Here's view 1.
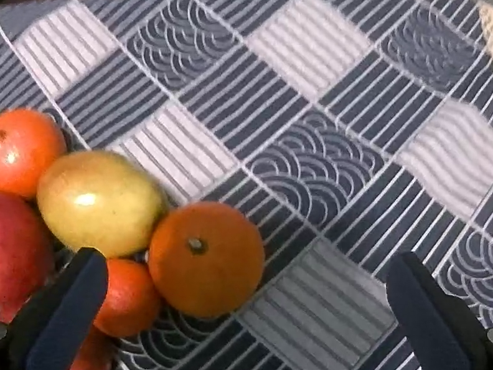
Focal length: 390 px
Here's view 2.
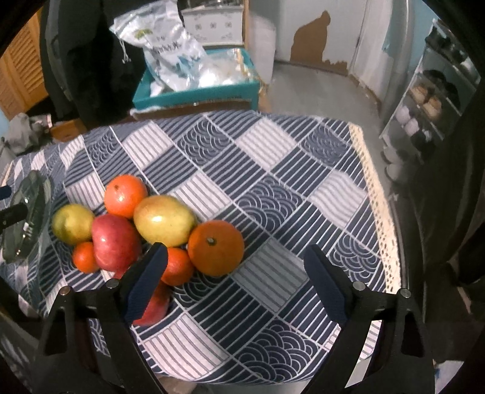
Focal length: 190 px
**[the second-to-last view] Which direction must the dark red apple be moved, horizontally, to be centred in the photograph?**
right

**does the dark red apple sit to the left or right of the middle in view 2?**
left

